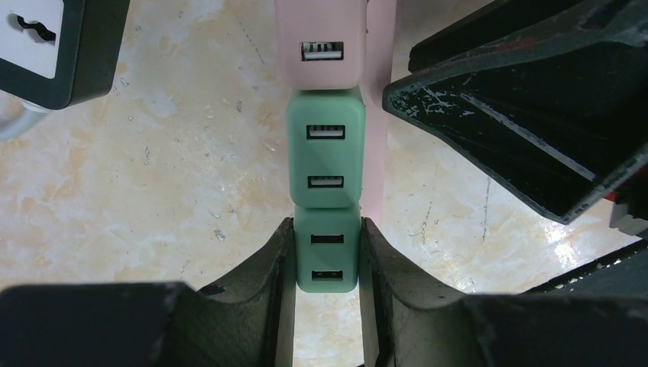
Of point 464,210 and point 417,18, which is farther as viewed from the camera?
point 464,210

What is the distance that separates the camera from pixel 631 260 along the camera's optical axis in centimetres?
22.4

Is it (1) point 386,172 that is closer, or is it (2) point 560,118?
(2) point 560,118

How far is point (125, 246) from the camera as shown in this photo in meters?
0.214

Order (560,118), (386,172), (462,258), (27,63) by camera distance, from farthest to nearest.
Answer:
(462,258)
(386,172)
(27,63)
(560,118)

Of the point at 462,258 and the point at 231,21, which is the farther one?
the point at 462,258

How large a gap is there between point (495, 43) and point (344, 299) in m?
0.194

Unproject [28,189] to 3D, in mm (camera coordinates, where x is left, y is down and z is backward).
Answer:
(179, 3, -194)

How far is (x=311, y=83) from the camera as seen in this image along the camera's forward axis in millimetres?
98

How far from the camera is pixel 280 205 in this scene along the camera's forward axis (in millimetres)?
202

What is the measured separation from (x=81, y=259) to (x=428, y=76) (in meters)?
0.242

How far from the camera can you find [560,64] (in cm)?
8.6

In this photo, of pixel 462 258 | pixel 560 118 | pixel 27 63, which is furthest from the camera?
pixel 462 258

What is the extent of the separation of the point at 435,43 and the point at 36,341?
0.149 metres

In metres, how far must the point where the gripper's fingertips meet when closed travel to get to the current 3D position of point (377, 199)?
0.056

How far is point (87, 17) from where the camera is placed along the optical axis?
12.9cm

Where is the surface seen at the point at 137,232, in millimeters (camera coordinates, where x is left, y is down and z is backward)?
(122, 31, -210)

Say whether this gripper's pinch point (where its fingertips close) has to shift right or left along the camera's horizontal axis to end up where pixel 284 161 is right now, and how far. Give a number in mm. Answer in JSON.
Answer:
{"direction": "left", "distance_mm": 26}

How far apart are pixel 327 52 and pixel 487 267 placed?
19.8cm

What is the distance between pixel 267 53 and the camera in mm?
163

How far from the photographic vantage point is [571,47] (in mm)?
76

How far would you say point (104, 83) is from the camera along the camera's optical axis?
16.1 cm

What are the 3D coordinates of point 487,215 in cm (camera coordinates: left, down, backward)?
(-10.1, 2.1, -20.9)

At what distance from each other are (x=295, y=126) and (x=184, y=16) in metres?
0.098

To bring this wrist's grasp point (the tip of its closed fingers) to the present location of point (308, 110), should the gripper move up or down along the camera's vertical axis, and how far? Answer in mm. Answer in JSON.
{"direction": "up", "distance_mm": 42}

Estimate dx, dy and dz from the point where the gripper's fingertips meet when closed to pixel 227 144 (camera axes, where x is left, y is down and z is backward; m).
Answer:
(0.057, -0.041, -0.035)
